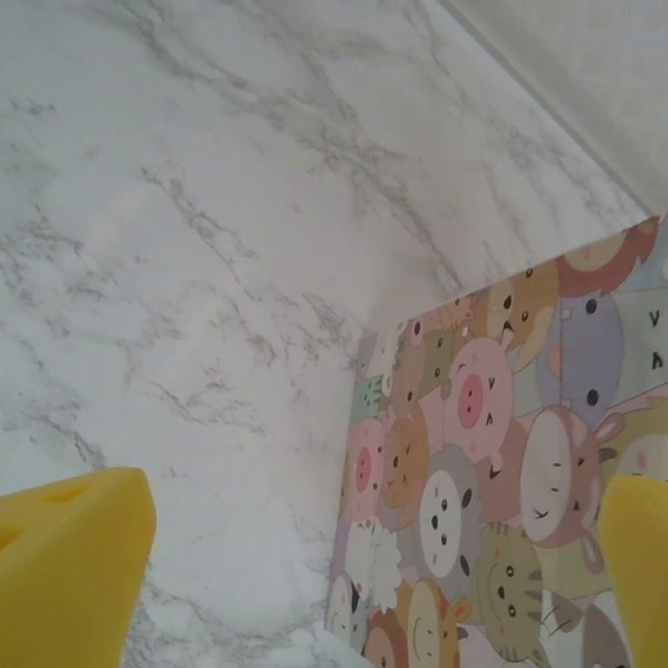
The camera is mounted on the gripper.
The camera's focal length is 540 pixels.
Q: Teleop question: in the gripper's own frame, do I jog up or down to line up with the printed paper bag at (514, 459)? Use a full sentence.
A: To aim directly at the printed paper bag at (514, 459), the end effector must shift, in its own frame, down.
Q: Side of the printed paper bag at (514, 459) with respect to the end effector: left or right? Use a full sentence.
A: Aligning the TCP with the printed paper bag at (514, 459) requires a shift to the right.
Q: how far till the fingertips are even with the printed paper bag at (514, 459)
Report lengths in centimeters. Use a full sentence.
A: Depth-wise, along the approach, the printed paper bag at (514, 459) lies in front of the fingers by 11.2cm.
